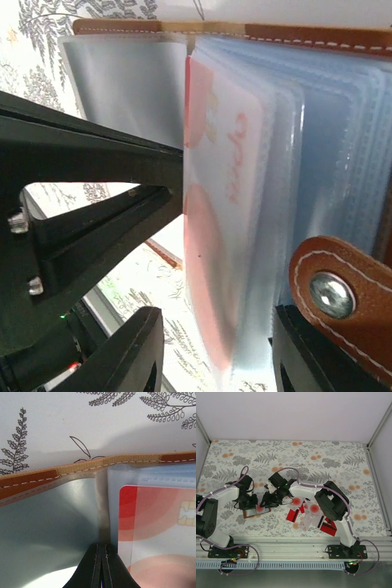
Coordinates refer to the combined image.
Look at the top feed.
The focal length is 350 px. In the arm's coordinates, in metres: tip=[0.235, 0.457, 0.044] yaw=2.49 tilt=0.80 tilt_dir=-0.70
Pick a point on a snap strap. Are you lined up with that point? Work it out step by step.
Snap strap: at (390, 302)
Spot straight below the gripper: (227, 320)
Error right in the image ≈ 0.039 m
Error up in the image ≈ 0.030 m
Image right, in the arm's axes = (cos(yaw), sin(yaw)) = (cos(2.49), sin(2.49)) = (-0.795, 0.606)
Image up, in the arm's axes = (-sin(yaw), cos(yaw)) = (-0.606, -0.795)
Move = error right · image right + error up · image up = 0.039 · (-0.795, 0.606) + 0.030 · (-0.606, -0.795) = (-0.049, 0.000) m
Target = tip + move = (0.235, 0.457) + (-0.049, 0.000) = (0.186, 0.457) m
Length of the move = √((-0.049)² + 0.000²) = 0.049 m
Lined up (within 0.02 m)? 0.049 ≥ 0.02, so no
